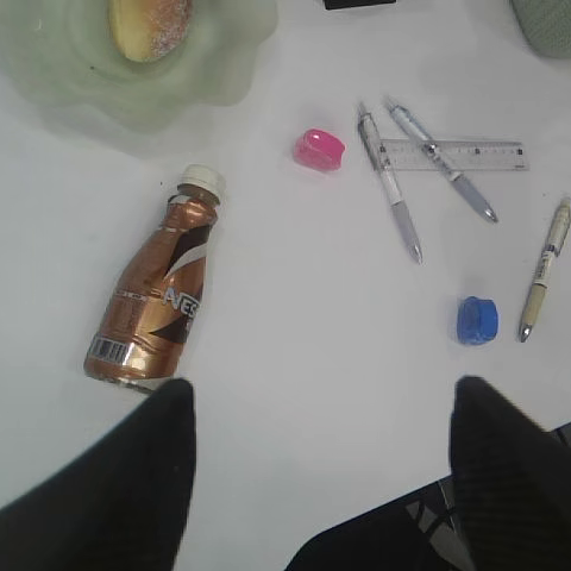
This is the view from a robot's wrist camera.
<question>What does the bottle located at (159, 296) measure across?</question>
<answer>Probably around 5.4 cm.</answer>
